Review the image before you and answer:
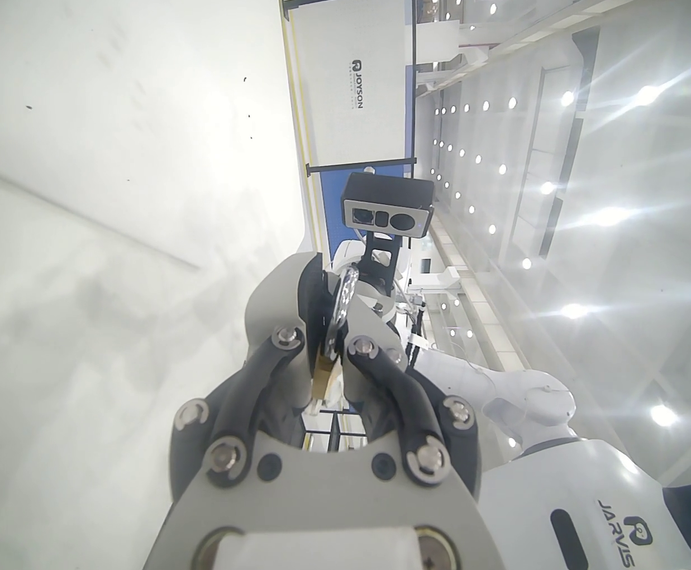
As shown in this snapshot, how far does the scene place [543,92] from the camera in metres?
4.183

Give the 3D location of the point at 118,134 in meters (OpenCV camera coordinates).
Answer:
(-0.153, -0.102, 0.165)

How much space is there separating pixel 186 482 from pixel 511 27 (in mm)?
6552

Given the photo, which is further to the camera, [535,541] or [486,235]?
[486,235]

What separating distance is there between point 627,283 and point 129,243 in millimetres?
4994

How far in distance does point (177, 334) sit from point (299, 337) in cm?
20.0

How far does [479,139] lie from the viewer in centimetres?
595.2

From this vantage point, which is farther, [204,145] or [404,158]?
[404,158]

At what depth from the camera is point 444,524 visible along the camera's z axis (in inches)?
1.97

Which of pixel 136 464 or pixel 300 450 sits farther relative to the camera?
pixel 136 464

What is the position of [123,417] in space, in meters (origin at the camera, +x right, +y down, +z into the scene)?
(-0.159, 0.095, 0.177)

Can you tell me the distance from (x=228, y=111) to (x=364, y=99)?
9.256 feet

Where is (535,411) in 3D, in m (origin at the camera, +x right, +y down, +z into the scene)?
(0.338, 0.224, 0.470)

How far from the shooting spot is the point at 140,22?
170 millimetres

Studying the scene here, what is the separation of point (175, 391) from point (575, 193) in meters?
5.392

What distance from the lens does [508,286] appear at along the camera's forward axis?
18.257 ft

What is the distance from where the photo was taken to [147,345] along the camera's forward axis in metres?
0.200

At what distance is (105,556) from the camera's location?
0.505 feet

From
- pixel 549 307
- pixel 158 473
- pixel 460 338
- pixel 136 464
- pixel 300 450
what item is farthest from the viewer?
pixel 460 338

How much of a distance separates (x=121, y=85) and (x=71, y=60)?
0.037 meters

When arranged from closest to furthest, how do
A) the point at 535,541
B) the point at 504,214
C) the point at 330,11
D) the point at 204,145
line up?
the point at 204,145 < the point at 535,541 < the point at 330,11 < the point at 504,214

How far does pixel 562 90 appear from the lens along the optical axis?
3852 millimetres

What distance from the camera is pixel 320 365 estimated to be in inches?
4.41
